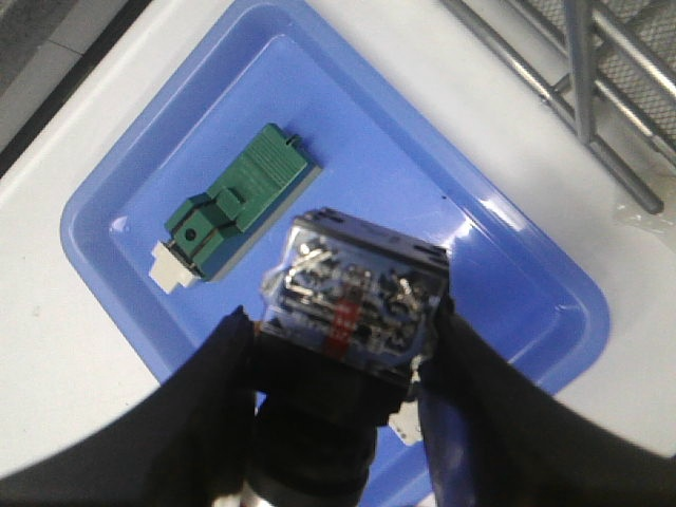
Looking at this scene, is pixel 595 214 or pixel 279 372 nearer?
pixel 279 372

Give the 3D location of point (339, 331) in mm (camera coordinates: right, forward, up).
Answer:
(0, 104, -20)

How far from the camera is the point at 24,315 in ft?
1.502

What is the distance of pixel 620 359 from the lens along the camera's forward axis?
1.039 feet

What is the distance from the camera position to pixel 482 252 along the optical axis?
0.336 meters

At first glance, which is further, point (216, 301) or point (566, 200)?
point (216, 301)

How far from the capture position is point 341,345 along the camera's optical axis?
10.3cm

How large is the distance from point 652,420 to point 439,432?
10.96 inches

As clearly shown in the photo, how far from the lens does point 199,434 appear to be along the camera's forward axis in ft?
0.248

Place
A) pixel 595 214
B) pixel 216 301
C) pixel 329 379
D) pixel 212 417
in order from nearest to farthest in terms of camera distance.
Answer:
pixel 212 417 → pixel 329 379 → pixel 595 214 → pixel 216 301

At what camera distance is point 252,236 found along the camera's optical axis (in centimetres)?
37.2

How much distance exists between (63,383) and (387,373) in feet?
1.418

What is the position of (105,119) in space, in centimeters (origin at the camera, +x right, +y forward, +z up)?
(-19.2, 42.8, 9.0)

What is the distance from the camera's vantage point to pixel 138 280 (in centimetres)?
41.1

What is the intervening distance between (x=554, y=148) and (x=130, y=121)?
12.56 inches

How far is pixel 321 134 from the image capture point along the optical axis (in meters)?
0.371

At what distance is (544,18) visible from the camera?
1.010ft

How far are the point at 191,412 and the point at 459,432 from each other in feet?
0.146

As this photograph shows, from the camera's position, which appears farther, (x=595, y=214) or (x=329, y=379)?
(x=595, y=214)

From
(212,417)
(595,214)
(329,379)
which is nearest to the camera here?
(212,417)

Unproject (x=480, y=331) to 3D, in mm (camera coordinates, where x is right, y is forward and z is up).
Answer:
(91, 336, -65)

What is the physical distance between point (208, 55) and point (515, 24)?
208mm

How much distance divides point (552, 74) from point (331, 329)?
11.00 inches
